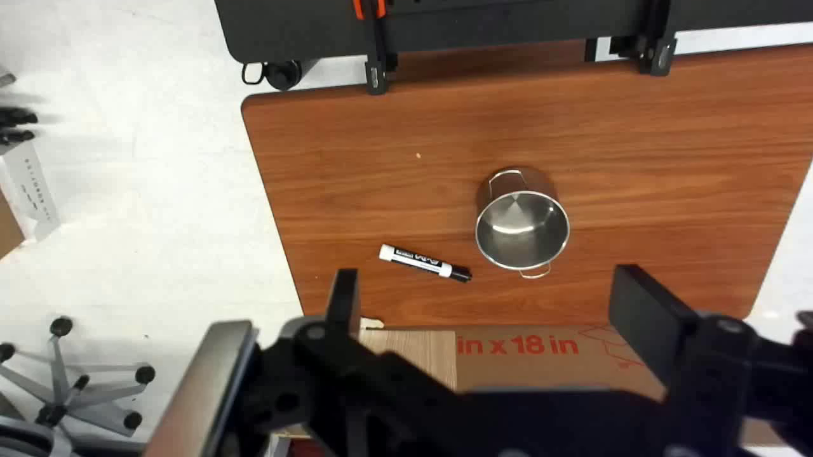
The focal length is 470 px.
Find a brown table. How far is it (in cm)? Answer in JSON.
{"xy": [356, 185], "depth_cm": 55.1}
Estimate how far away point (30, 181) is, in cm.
150.0
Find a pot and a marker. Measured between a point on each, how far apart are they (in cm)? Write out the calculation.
Pot: at (523, 231), depth ≈ 55.4 cm
Marker: at (425, 262), depth ≈ 59.0 cm
Difference across the image ≈ 12.1 cm
Depth difference = 59.0 - 55.4 = 3.6 cm
Total distance = √(difference across the image² + depth difference²) = √(12.1² + 3.6²) = 12.6 cm
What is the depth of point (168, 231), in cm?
165.7
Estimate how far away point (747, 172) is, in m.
0.499
